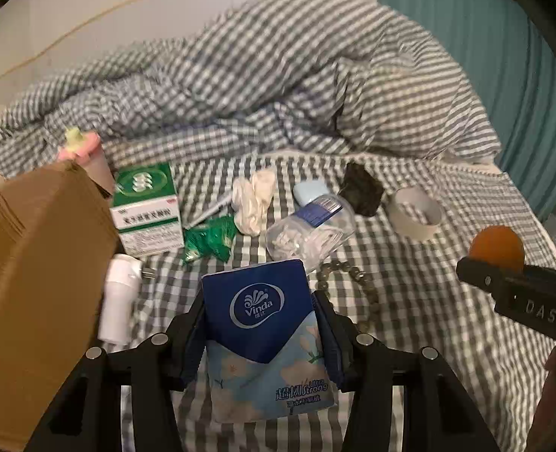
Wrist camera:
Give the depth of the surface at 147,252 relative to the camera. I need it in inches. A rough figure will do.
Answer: 10 inches
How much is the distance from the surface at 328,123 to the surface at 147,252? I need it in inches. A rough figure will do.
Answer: 14 inches
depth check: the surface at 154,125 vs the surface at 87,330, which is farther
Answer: the surface at 154,125
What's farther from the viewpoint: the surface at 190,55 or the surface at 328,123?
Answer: the surface at 328,123
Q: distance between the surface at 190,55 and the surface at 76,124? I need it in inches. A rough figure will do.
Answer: 11 inches
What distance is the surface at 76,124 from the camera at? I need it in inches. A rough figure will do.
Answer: 12 inches
